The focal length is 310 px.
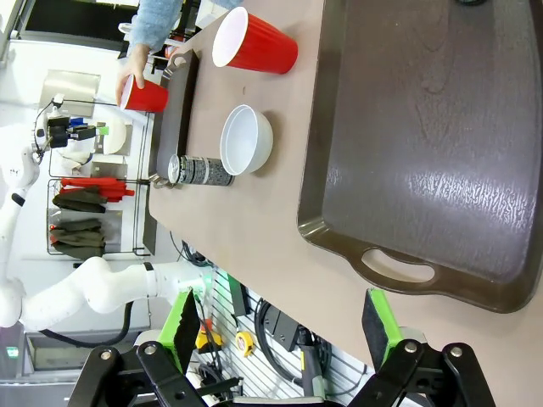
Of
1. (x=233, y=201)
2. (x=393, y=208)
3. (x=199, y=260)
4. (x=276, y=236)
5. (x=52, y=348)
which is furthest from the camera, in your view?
(x=52, y=348)

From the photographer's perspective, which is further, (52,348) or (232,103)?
(52,348)

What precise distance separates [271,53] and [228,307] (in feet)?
2.322

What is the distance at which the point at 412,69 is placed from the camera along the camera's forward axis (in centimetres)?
28.3

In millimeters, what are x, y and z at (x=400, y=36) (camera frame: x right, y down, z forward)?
(146, -200, 292)

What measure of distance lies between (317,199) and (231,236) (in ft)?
0.811

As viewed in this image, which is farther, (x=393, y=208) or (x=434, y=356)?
(x=393, y=208)

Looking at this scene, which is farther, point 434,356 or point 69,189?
point 69,189

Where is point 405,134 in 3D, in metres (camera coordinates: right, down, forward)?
(0.140, -0.080, 0.296)

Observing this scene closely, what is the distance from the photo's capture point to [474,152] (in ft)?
0.774

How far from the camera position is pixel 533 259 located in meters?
0.185

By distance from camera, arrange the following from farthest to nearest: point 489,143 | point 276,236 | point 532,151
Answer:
point 276,236
point 489,143
point 532,151

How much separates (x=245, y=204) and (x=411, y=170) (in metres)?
0.321

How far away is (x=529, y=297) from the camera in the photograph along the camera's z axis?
0.174 meters

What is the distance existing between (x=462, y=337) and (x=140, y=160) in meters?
4.170

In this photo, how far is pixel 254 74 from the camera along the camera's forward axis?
0.539m

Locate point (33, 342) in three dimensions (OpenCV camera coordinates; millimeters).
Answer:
(-3530, 1949, 3265)

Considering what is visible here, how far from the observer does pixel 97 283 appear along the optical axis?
2.544 feet

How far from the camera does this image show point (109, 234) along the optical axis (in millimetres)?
3745

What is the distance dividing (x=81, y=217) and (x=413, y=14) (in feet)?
13.585

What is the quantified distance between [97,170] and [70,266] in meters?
1.351

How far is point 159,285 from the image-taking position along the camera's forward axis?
2.977 ft

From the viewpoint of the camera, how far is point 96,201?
3.424 m
